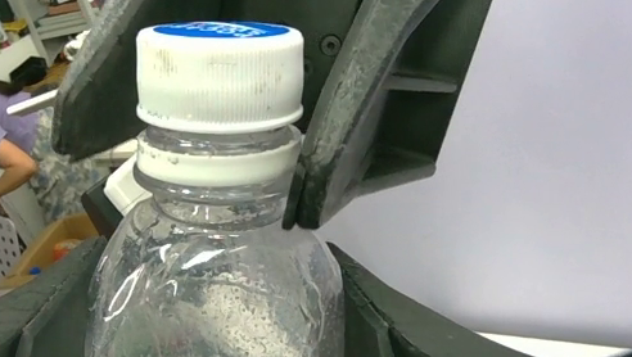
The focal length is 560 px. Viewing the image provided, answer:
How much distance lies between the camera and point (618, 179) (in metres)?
0.621

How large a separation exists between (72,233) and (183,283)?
164.5cm

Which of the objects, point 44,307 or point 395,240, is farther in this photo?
point 395,240

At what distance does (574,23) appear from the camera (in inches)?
21.32

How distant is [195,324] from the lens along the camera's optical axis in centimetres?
9.6

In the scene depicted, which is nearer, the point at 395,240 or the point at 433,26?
the point at 433,26

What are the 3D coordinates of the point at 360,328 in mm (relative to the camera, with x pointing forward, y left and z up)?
(98, -7, -26)

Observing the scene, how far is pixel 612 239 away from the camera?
66.5cm

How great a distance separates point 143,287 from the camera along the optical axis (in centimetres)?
9.7

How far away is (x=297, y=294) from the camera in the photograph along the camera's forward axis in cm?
10.3

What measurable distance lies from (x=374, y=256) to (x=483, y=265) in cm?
13.6

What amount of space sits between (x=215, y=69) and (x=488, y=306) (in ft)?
2.474

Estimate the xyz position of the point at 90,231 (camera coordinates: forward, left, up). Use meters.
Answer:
(1.591, 0.676, -0.161)

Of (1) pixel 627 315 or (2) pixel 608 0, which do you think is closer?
(2) pixel 608 0

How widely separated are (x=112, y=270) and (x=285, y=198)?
0.119 feet

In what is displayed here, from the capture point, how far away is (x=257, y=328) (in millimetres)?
98

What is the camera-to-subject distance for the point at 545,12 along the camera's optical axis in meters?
0.541

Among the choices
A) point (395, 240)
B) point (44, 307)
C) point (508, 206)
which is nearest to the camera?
point (44, 307)

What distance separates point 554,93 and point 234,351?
0.555 meters

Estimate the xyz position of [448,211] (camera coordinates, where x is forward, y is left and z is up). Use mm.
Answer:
(703, -155, -40)

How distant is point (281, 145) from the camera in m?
0.100

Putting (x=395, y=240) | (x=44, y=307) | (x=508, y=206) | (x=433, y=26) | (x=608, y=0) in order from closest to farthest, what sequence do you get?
(x=44, y=307), (x=433, y=26), (x=608, y=0), (x=508, y=206), (x=395, y=240)
